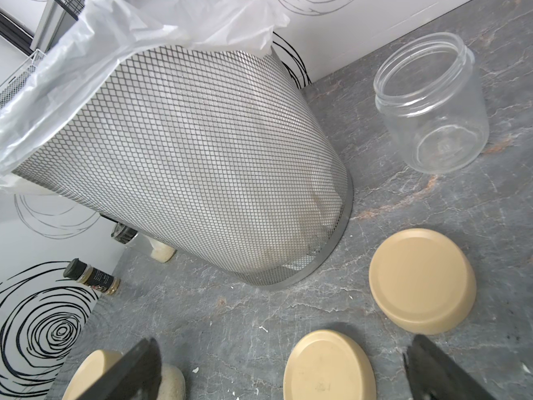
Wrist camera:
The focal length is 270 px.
<question>The distance from the gripper fingertips to the jar near (419, 64) is what? I need it in inches. Answer in a sentence.</question>
<answer>I'd put it at 10.8 inches.</answer>
